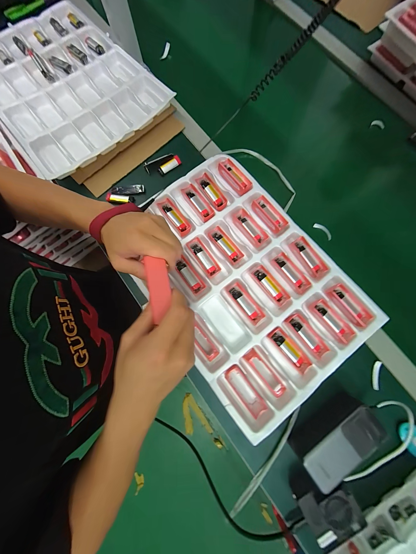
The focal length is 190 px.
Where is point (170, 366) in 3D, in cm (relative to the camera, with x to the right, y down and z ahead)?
(-3.6, 8.5, 17.7)

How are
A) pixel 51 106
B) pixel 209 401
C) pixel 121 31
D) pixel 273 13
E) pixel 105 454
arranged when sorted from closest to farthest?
1. pixel 105 454
2. pixel 209 401
3. pixel 51 106
4. pixel 121 31
5. pixel 273 13

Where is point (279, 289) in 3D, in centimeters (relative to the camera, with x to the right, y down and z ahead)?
(13.4, 2.3, 34.6)

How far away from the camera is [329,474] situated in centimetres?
26.1

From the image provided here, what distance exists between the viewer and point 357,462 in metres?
0.261

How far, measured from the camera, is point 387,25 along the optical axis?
1.323 feet

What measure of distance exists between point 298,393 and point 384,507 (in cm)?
19.0

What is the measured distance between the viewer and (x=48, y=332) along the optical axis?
21.3 centimetres

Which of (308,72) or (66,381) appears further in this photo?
(308,72)

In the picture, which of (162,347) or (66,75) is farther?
(66,75)

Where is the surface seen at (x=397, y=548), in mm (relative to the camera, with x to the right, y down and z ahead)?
(245, 352, 241)

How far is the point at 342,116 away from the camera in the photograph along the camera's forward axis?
1.986ft

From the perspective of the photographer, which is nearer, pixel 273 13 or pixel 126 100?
pixel 126 100

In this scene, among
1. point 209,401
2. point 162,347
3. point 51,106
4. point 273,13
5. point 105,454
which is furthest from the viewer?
point 273,13

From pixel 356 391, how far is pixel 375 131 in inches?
25.61

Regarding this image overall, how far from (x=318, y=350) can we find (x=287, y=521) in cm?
25.9

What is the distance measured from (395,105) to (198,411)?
4.470ft

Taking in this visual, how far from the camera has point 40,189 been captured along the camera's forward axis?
0.269 m

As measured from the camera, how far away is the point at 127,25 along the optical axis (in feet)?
1.535

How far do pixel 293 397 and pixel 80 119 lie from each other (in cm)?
69.5

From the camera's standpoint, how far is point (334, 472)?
0.263m

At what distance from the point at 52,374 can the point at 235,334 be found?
0.263m

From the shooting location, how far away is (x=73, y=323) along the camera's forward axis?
25.6 centimetres
